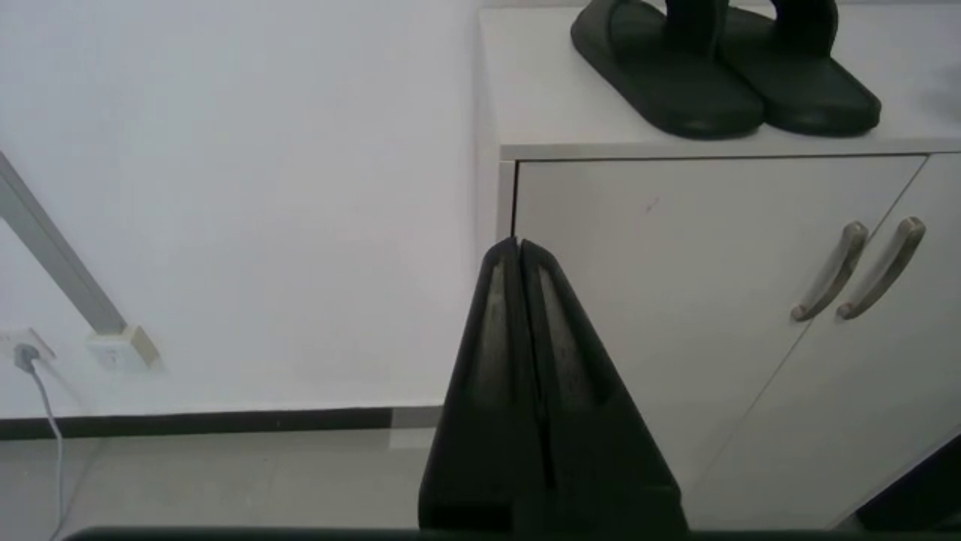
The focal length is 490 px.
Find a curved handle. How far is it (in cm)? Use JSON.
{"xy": [912, 227], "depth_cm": 27.6}
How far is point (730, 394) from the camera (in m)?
0.39
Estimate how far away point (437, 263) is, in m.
0.59
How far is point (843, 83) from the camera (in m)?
0.26
